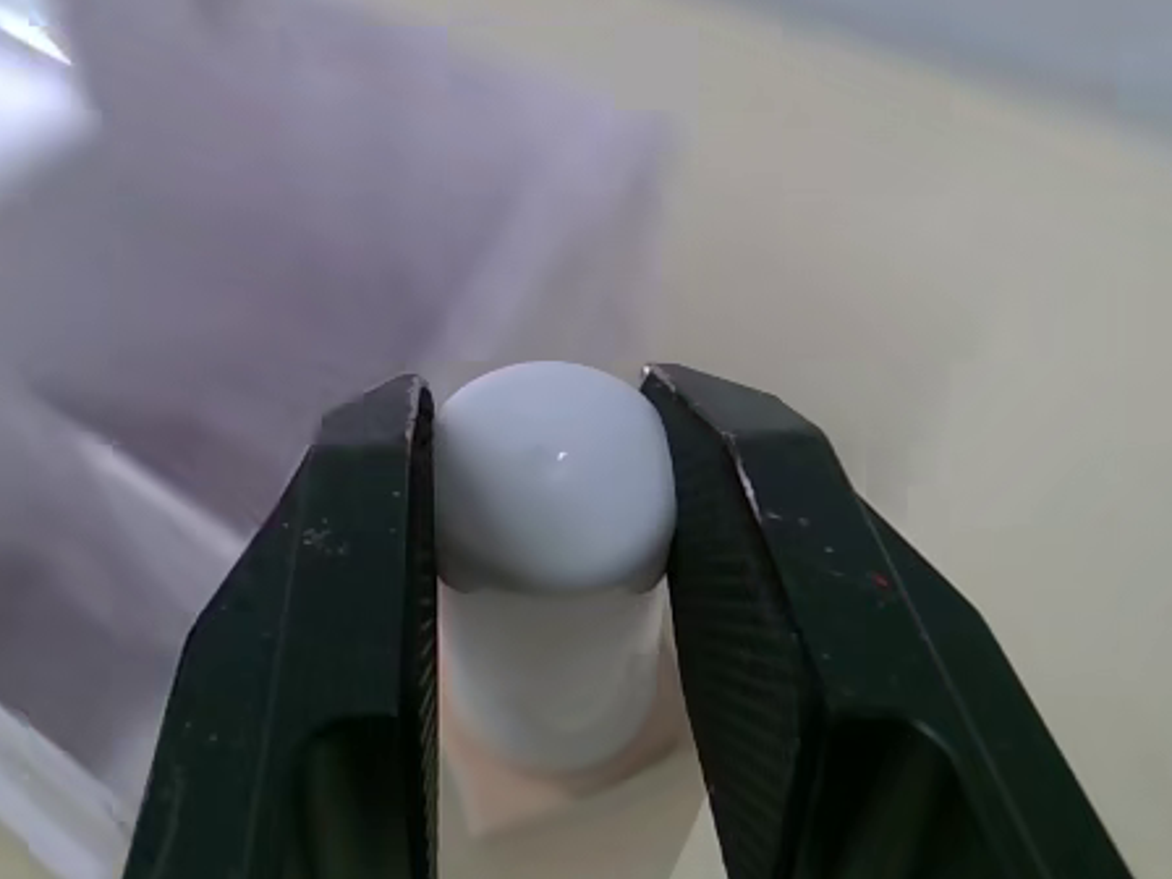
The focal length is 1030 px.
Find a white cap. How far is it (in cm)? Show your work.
Position in the image: (555, 477)
Edges: (554, 362), (554, 592)
Apparent size = 592 − 362 = 230 px
Real size ≈ 2.0 cm
Distance = focal length × real size / apparent size = 1030 × 2.0 / 230 = 9.0 cm
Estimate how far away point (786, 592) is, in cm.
6.3
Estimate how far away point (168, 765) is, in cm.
5.7
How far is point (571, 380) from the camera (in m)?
0.09
